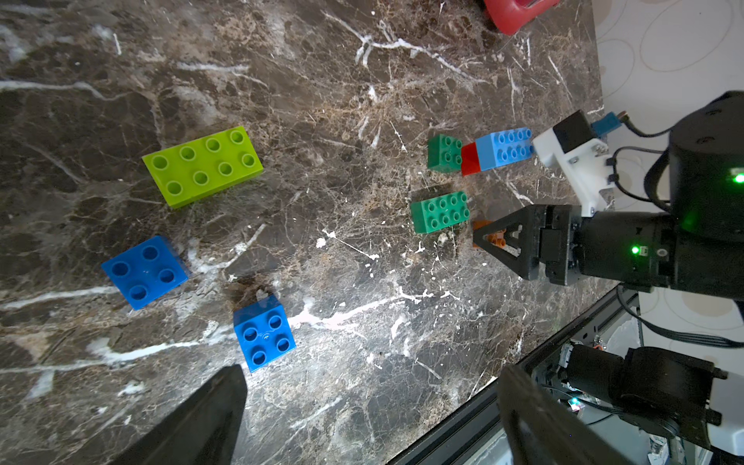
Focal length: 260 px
The Euclidean distance from the gripper fingertips to the blue square seen at (x=264, y=331) is 0.11 metres.
The fingertips would come level with the green square seen at (x=445, y=152) after a forward move of 0.22 metres.
Relative to the jaws, the side-to-side position of the lime brick seen at (x=204, y=165) is 0.11 metres to the left.
Horizontally, the red brick seen at (x=470, y=159) is offset from the gripper to the right.
Depth aside, aligning with the blue brick seen at (x=503, y=147) needs a move of 0.14 metres to the right and 0.04 metres up.
The lateral shift required before the jaws line up with the green square seen at (x=445, y=152) is 0.08 metres to the right.
The fingertips would come level with the red brick seen at (x=470, y=159) after a forward move of 0.24 metres.
From the wrist cam's viewpoint, getting the tool on the green square seen at (x=445, y=152) means going up.
